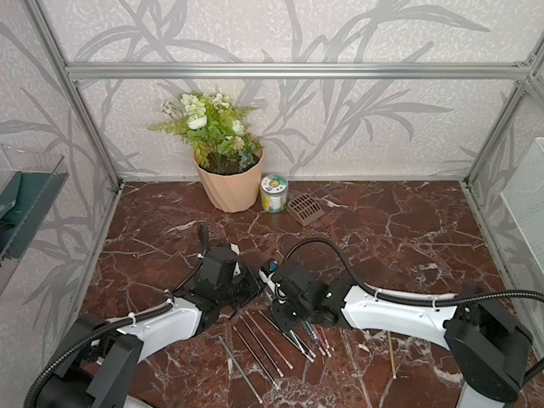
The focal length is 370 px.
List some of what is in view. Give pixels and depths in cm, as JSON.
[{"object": "blue striped pencil", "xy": [268, 357], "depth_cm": 86.5}, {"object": "red striped pencil", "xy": [269, 341], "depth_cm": 88.7}, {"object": "dark blue pencil", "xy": [253, 355], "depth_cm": 86.6}, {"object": "yellow green tin can", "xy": [274, 188], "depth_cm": 108.9}, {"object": "terracotta pot with plant", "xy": [228, 160], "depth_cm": 105.9}, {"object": "brown slotted plastic piece", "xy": [305, 209], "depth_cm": 112.4}]
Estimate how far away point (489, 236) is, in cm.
113.6
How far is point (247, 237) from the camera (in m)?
1.088
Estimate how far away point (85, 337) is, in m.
0.446
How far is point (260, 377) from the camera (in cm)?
84.0
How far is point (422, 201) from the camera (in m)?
1.180
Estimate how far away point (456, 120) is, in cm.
110.6
